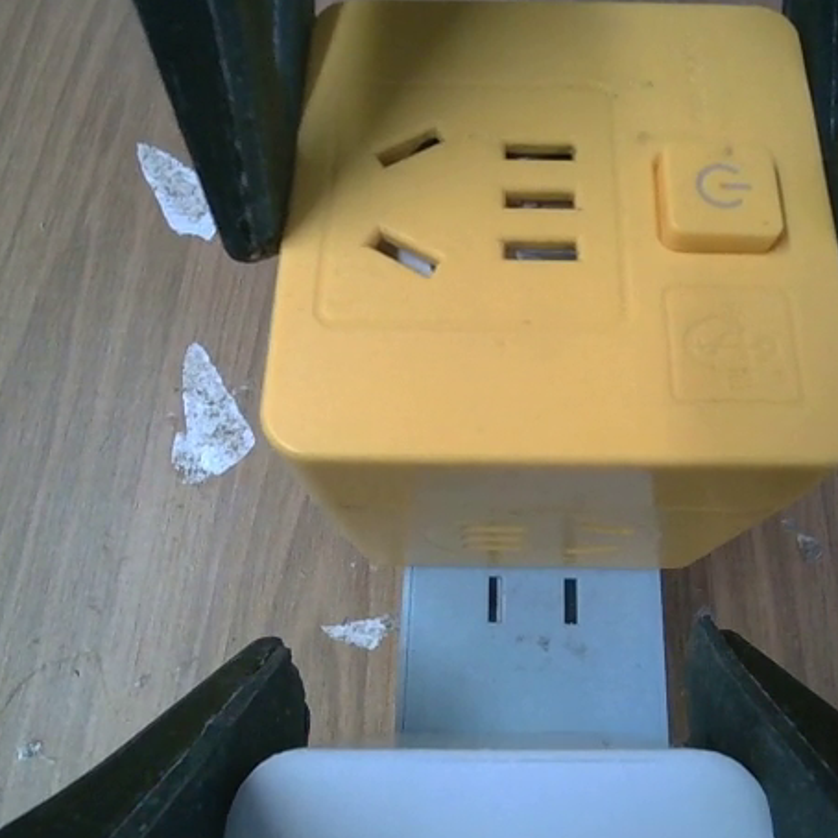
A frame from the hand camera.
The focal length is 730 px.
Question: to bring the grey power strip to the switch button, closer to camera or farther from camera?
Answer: closer

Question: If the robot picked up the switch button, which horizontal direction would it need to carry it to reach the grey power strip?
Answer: left

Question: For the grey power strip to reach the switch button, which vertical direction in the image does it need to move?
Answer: up

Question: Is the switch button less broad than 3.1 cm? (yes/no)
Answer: Yes

